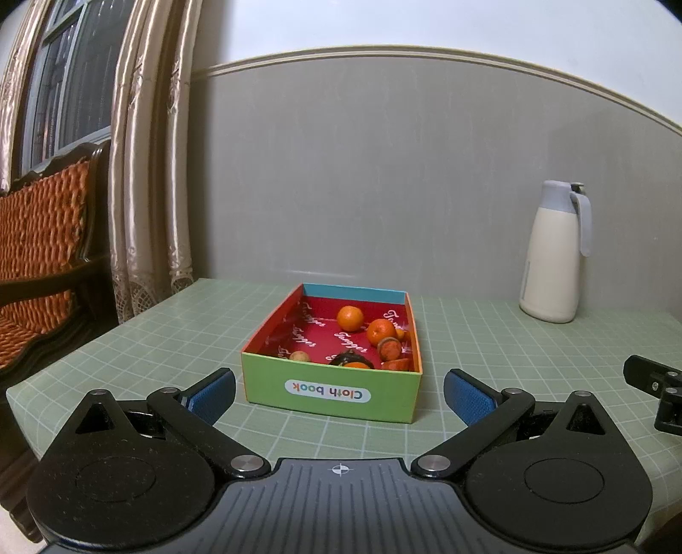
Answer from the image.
**Question:** Give your best guess for how wide the tangerine at x=349, y=318 is.
1) 8 millimeters
2) 18 millimeters
3) 39 millimeters
**Answer:** 3

**Question:** The box at x=304, y=324 is how far from the camera?
1) 479 millimeters
2) 1033 millimeters
3) 2231 millimeters
4) 4816 millimeters
**Answer:** 1

**Question:** Taking depth into account, what's the distance between the box at x=304, y=324 and the tangerine at x=349, y=318?
1) 75 millimeters
2) 134 millimeters
**Answer:** 1

